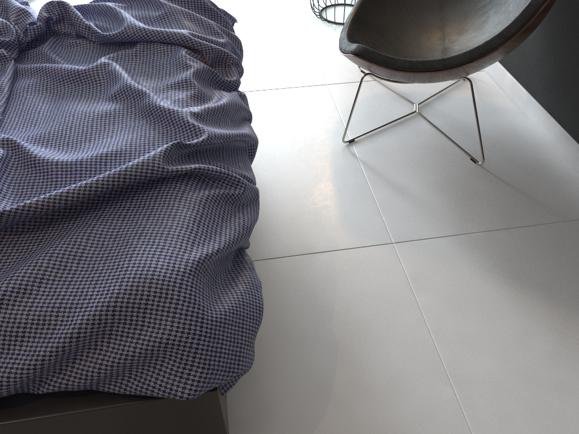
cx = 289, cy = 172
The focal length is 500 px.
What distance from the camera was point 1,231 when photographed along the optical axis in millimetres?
1128

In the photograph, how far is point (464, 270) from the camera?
1.66 m

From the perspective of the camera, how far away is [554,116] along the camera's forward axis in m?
2.14

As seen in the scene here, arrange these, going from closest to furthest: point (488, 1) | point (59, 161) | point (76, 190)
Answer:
point (76, 190) → point (59, 161) → point (488, 1)

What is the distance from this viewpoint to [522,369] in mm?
1401

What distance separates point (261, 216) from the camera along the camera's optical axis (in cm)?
185

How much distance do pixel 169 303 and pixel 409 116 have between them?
1655 mm

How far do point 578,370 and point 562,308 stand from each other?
0.68 ft

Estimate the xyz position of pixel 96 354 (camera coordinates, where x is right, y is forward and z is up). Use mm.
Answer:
(-378, 980, -356)

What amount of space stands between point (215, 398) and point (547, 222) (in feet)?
4.53

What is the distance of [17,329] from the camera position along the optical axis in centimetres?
97

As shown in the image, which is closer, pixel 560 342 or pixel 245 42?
pixel 560 342

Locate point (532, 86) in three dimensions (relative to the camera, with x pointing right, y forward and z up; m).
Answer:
(1.11, 2.27, 0.39)

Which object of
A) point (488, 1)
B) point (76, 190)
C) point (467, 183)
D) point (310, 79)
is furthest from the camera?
point (310, 79)

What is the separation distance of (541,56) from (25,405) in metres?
2.24

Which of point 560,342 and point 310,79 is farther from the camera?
point 310,79

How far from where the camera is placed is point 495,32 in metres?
2.06

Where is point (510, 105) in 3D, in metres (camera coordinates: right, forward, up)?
(1.06, 2.40, 0.32)

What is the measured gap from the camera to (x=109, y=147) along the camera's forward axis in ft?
4.27

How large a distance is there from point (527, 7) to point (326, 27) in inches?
59.7

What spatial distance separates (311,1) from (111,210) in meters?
2.59

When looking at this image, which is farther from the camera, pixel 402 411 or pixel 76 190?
pixel 402 411

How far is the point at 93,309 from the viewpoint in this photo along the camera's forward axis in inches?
38.2
